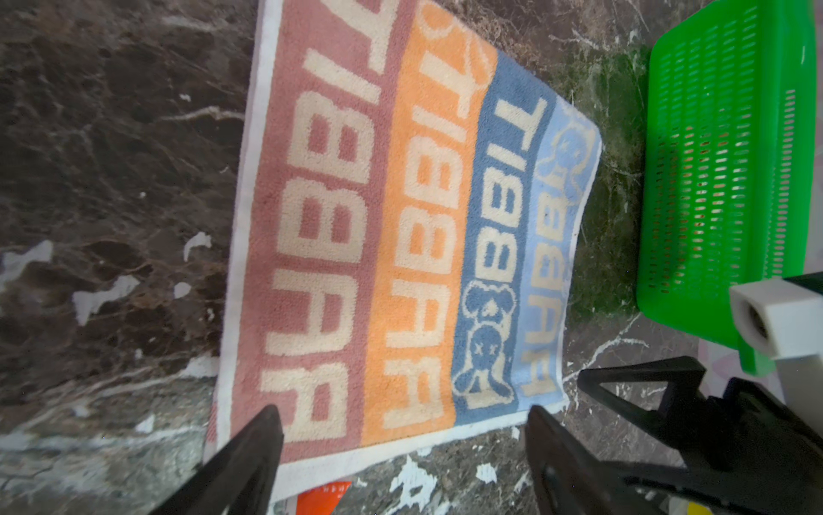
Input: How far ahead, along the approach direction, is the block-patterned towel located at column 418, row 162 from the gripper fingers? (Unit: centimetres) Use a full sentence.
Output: In the gripper's forward direction, the gap from the tips to the block-patterned towel located at column 418, row 162 measures 11.5 centimetres.
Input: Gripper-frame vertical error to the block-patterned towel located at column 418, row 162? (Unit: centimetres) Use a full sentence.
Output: For the arm to point straight at the block-patterned towel located at column 418, row 162, its up/down shift in the gripper's own frame is 5.8 centimetres up.
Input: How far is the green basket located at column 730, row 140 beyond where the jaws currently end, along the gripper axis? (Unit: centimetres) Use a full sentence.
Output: The green basket located at column 730, row 140 lies ahead of the gripper tips, along the gripper axis, by 21.5 centimetres.
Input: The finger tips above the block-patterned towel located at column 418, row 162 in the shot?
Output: No.
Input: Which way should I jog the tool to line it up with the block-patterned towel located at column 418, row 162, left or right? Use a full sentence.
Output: The block-patterned towel located at column 418, row 162 is positioned to the gripper's right.
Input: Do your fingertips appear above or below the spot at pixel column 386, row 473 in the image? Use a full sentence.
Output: The fingertips appear above the spot at pixel column 386, row 473 in the image.
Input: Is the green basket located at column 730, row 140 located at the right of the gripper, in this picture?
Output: yes
